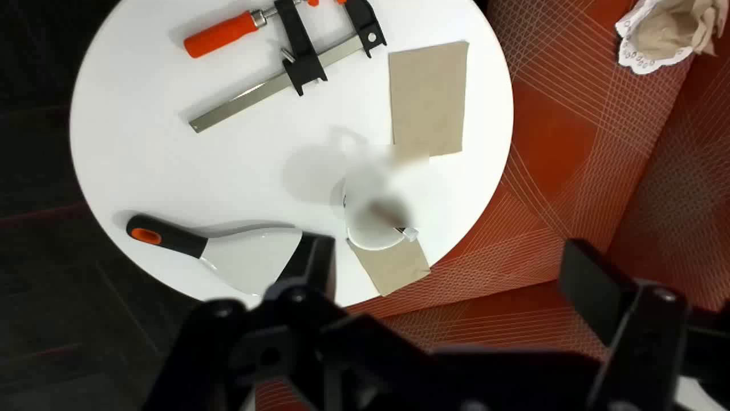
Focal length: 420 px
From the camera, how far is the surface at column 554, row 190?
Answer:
In camera coordinates, the surface at column 554, row 190 has a depth of 116.8 cm.
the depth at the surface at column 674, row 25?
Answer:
From the lens, the surface at column 674, row 25 is about 85.2 cm away.
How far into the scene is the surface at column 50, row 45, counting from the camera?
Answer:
The surface at column 50, row 45 sits 91.3 cm from the camera.
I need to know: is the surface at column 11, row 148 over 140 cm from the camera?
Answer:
No.
